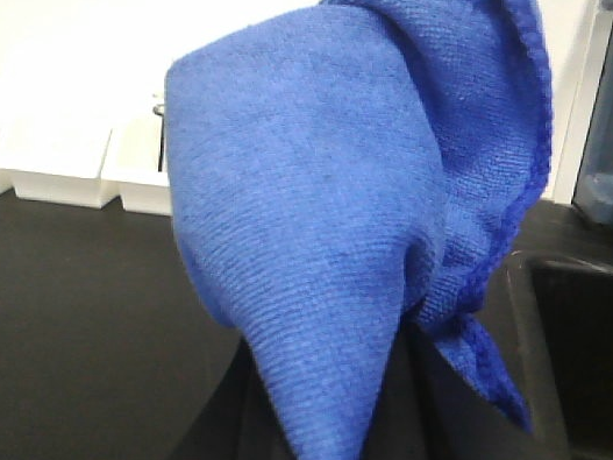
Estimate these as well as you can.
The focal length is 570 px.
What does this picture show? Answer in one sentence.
A blue cloth hangs in front of the camera over a dark countertop with a dark sink on the right and white items along the back.
Of the point at x=235, y=234 and the point at x=533, y=61, which has the smaller depth?
point at x=235, y=234
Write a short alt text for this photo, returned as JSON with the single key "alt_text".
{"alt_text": "A blue cloth held up above a dark counter beside a dark sink"}
Camera-to-point at x=483, y=98 range (inches)? A rough figure will do. Digits only.
5
Calculate the distance from the point at x=504, y=66 to the blue cloth located at x=343, y=219. Measure in inches. A rough figure will do. Digits only.
2
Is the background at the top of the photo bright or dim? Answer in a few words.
Bright, nearly washed out
How far into the scene is the blue cloth located at x=343, y=219, counting from the camera (inches)? A rough figure will do. Digits only.
4
